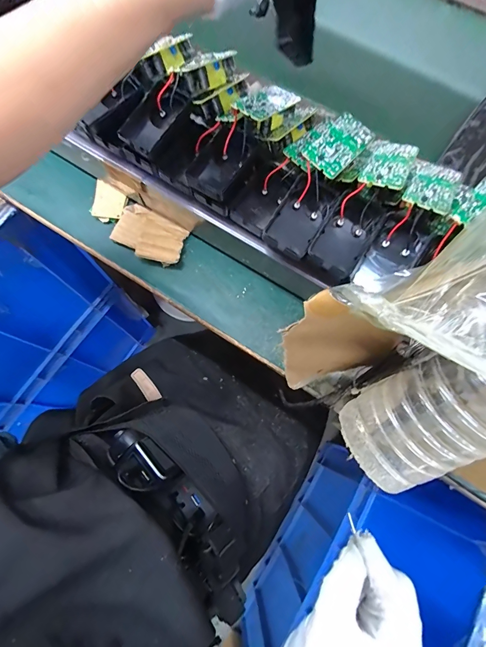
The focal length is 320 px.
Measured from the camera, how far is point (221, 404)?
521 millimetres

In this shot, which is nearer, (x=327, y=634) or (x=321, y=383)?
(x=327, y=634)

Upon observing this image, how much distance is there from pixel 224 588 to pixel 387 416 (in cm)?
29.4

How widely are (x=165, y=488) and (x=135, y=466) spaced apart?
7.2 cm

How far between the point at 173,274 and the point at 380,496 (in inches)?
22.12

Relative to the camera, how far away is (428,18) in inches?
20.51

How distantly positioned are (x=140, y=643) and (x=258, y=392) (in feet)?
1.223

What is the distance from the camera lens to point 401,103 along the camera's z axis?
0.386 metres

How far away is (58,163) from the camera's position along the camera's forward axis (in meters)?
0.396

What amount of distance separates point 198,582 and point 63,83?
474 mm

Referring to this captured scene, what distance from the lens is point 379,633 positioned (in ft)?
0.682

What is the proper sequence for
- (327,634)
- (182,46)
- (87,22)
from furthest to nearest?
(182,46) → (327,634) → (87,22)

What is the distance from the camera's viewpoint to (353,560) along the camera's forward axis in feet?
0.747

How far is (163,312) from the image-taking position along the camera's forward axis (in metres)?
1.174

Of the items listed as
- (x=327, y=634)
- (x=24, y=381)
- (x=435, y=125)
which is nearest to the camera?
(x=327, y=634)

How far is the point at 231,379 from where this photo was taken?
0.557 meters

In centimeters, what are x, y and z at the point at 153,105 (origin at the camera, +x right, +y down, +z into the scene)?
(-9.0, -21.8, 32.2)

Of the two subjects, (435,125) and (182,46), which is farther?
(435,125)

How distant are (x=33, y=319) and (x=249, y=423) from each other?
0.448 metres

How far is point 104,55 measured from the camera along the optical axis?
0.718 ft

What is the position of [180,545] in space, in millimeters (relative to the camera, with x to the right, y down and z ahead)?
(-63, 222, 322)

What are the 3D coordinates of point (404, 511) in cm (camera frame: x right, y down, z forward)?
(25.7, 29.9, 51.2)

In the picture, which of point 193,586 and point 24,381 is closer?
point 193,586
